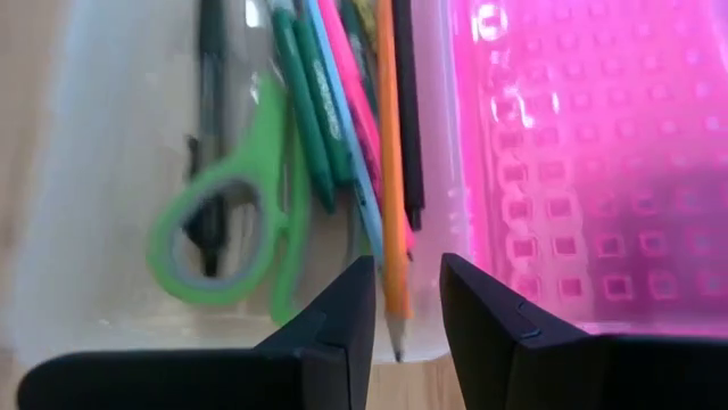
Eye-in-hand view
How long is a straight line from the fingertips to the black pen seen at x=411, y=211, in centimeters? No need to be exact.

4 centimeters

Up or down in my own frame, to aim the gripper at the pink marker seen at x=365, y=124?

up

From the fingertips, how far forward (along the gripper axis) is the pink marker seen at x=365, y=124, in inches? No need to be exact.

2 inches

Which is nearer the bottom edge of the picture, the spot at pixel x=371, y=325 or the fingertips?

the spot at pixel x=371, y=325

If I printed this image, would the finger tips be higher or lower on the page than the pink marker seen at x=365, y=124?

lower

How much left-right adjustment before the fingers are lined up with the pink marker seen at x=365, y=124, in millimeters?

13 millimeters left

